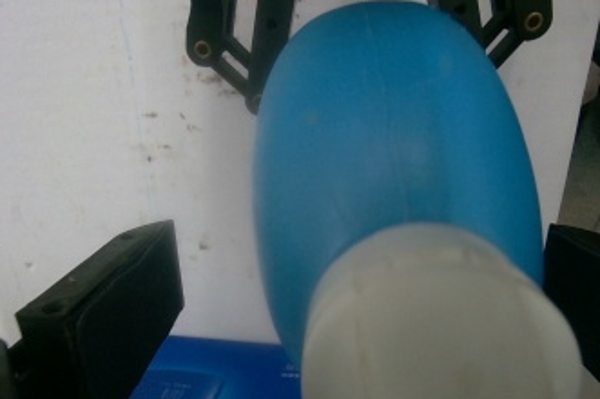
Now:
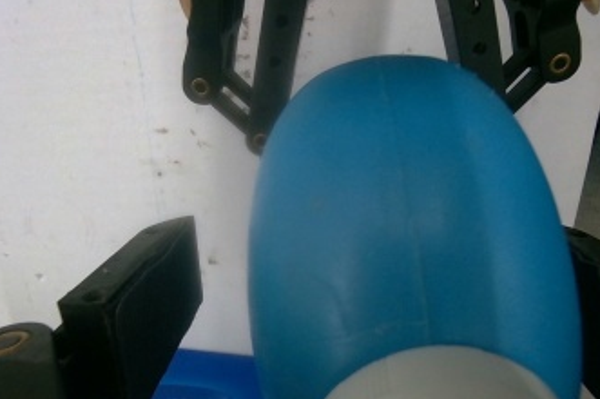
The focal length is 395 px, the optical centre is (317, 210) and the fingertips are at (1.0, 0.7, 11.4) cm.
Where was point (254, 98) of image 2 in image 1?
[252, 61]
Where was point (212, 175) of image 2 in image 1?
[203, 159]
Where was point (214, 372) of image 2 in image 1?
[208, 357]
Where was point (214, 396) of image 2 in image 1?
[208, 379]
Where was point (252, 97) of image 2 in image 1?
[251, 60]
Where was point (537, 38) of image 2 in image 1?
out of view
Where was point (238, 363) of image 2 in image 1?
[232, 348]
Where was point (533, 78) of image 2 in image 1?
[511, 38]
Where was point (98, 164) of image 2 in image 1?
[87, 149]
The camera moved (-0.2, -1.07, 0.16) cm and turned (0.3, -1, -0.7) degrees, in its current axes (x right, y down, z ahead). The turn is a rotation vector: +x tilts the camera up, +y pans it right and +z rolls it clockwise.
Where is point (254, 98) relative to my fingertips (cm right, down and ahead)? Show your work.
Match in image 1: (252, 61)
Lens distortion: small
With the camera's turn undone = (252, 61) rotated by (-0.3, 1, 0.7) degrees = (261, 63)
Disparity in y = 63 − 98 = -35 px
Pixels from centre = 63 − 210 = -147 px
Depth = (focal length × move down − pixels from centre × move ahead) / disparity = (395 × (-1.07) − (-147) × 0.16) / (-35) = (-422.65 − (-23.52)) / (-35) = -399.13 / (-35) = 11.4 cm
Right of the camera = (x − centre x) × depth / focal length = (254 − 317) × 11.4 / 395 = -1.8 cm
Down from the camera = (y − centre y) × depth / focal length = (98 − 210) × 11.4 / 395 = -3.2 cm
Offset = (right, down, depth) − fingertips = (-1.8, -3.2, 11.4) − (1.0, 0.7, 11.4) = (-2.8, -3.9, 0.0) cm
If I closed now, would that point be between the fingertips? no
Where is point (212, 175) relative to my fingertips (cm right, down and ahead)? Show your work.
Match in image 1: (203, 159)
Lens distortion: small
With the camera's turn undone = (203, 159) rotated by (-0.3, 1, 0.7) degrees = (211, 160)
Disparity in y = 160 − 175 = -15 px
Pixels from centre = 160 − 210 = -50 px
Depth = (focal length × move down − pixels from centre × move ahead) / disparity = (395 × (-1.07) − (-50) × 0.16) / (-15) = (-422.65 − (-8)) / (-15) = -414.65 / (-15) = 27.6 cm
Right of the camera = (x − centre x) × depth / focal length = (212 − 317) × 27.6 / 395 = -7.3 cm
Down from the camera = (y − centre y) × depth / focal length = (175 − 210) × 27.6 / 395 = -2.4 cm
Offset = (right, down, depth) − fingertips = (-7.3, -2.4, 27.6) − (1.0, 0.7, 11.4) = (-8.3, -3.1, 16.2) cm
If I closed now, would that point be between the fingertips? no
